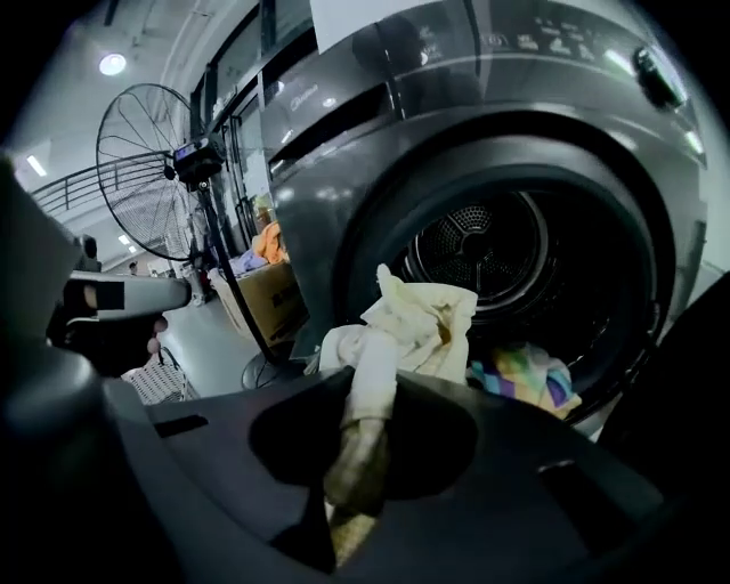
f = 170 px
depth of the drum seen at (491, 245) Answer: Depth: 0.507 m.
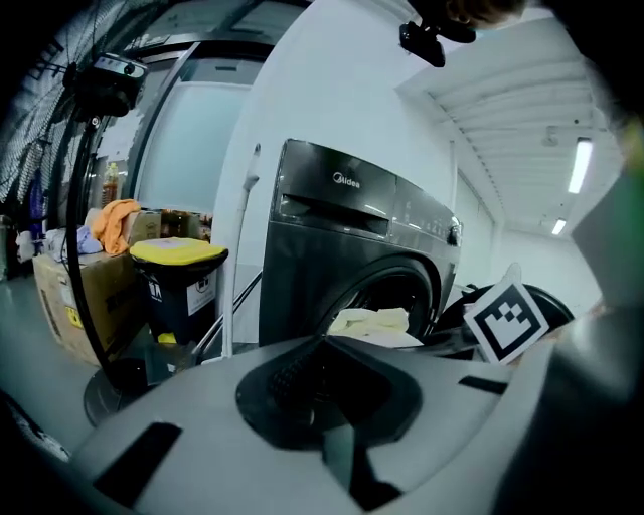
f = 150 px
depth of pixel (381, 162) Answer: Depth: 1.054 m.
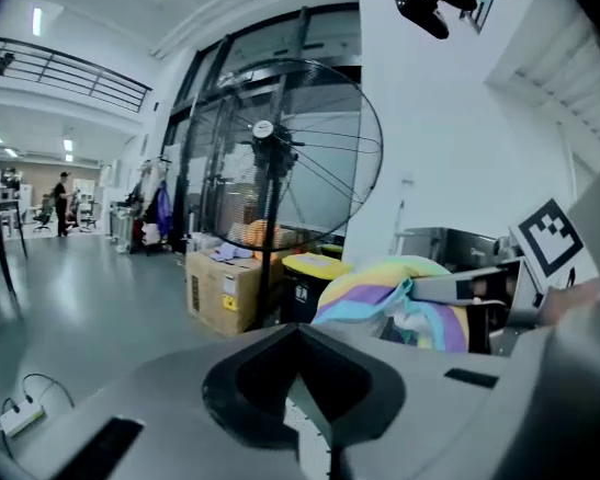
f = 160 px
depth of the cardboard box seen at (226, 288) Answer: Depth: 0.848 m.
